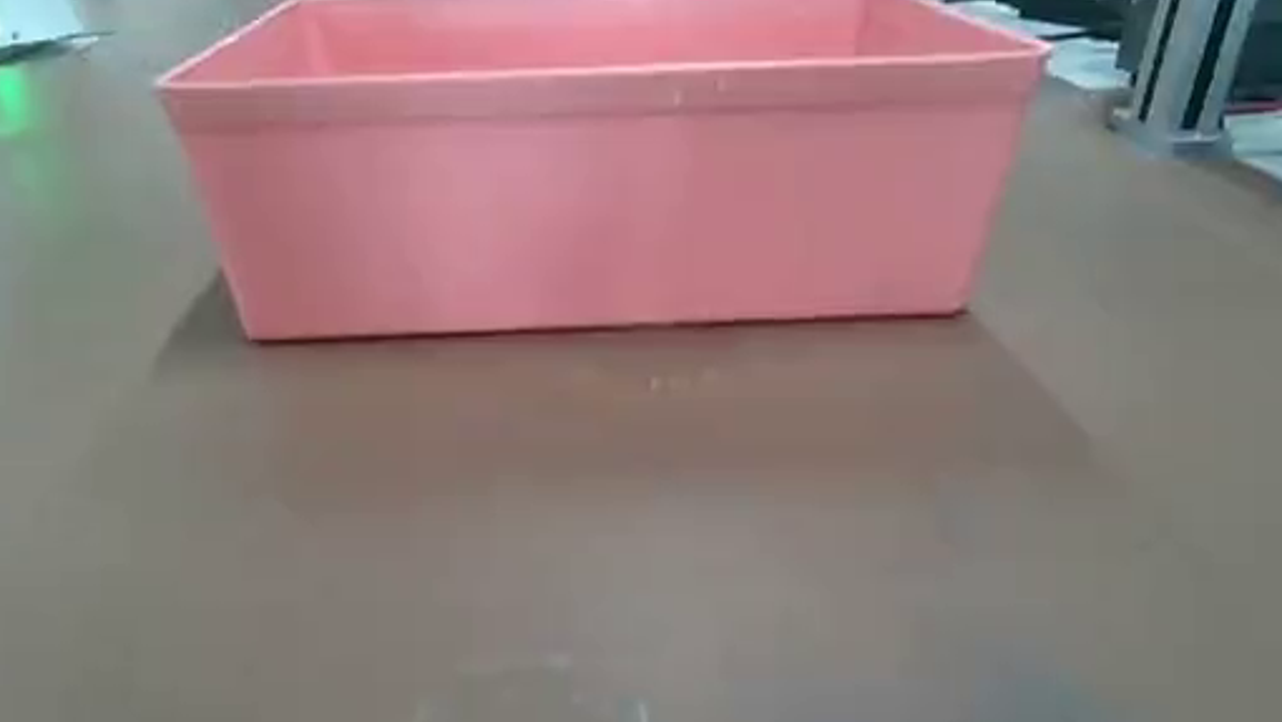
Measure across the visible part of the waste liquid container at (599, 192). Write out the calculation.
Real size: about 30.2 cm
Opposite edges: (192, 171), (1019, 140)
Size in pixels = sqrt((1019 - 192)^2 + (171 - 140)^2) = 828 px
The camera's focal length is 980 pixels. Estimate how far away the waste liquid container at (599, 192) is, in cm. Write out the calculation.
Depth = focal length * real size / size in pixels = 980 * 30.2 / 828 = 35.7 cm
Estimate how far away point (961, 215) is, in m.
0.372
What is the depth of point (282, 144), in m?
0.344
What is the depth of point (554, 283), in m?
0.383
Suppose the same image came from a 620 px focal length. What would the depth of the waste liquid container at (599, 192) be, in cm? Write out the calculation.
Depth = focal length * real size / size in pixels = 620 * 30.2 / 828 = 22.6 cm
